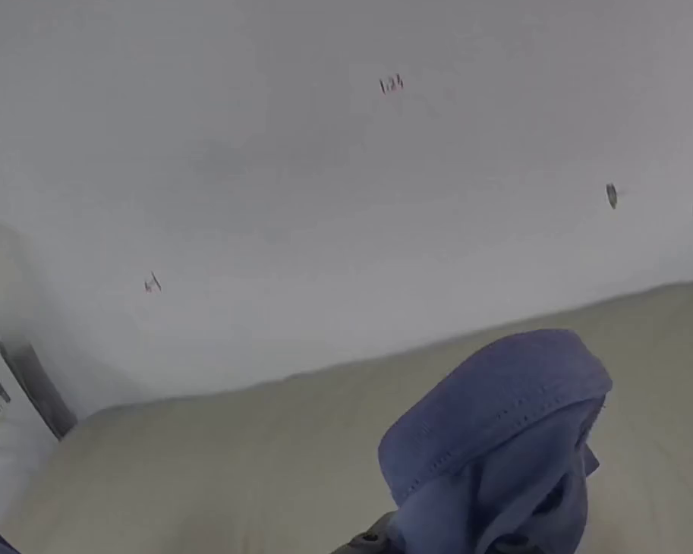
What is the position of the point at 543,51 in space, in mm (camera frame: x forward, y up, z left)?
(619, 393, -307)

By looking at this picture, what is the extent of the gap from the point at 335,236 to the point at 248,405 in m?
0.37

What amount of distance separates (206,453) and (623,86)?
3.204 feet

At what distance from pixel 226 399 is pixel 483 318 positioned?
0.56m

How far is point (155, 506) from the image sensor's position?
615 millimetres

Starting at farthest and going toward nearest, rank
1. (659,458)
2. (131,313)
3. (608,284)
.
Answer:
(131,313) > (608,284) > (659,458)

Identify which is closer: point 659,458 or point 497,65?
point 659,458

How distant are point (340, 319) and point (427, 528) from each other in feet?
2.59

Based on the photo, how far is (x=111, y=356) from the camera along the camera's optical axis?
1076 millimetres

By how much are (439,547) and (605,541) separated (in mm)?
356

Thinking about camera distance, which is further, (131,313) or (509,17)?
(131,313)

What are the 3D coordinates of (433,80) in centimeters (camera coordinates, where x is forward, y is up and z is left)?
(67.9, 33.7, -13.3)

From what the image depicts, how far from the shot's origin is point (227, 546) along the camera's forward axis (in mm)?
486

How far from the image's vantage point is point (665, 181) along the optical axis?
0.63m

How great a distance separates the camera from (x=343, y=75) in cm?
71.0

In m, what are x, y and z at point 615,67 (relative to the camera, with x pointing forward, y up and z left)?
(0.593, 0.384, -0.437)

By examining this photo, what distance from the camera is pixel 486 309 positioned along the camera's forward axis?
800 millimetres

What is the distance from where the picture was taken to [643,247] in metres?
0.69

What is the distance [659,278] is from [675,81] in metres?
0.39

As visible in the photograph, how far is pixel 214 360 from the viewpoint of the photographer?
987 mm

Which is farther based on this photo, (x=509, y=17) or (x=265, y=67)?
(x=265, y=67)

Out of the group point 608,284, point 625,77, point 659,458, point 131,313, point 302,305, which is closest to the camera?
point 659,458

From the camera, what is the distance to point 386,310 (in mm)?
846
